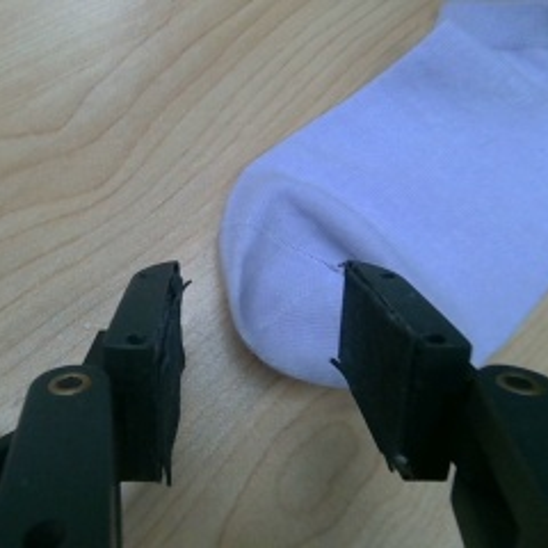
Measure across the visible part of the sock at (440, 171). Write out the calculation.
True size ≈ 8.2 cm
Opposite edges: (366, 88), (546, 288)
Apparent size = √((546 - 366)² + (288 - 88)²) = 269 px
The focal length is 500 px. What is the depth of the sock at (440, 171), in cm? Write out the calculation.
Depth = focal length · true size / apparent size = 500 · 8.2 / 269 = 15.2 cm
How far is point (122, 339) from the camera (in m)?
0.074
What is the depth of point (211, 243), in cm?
13.8
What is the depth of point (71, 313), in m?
0.127
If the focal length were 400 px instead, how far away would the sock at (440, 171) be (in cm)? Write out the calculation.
Depth = focal length · true size / apparent size = 400 · 8.2 / 269 = 12.2 cm
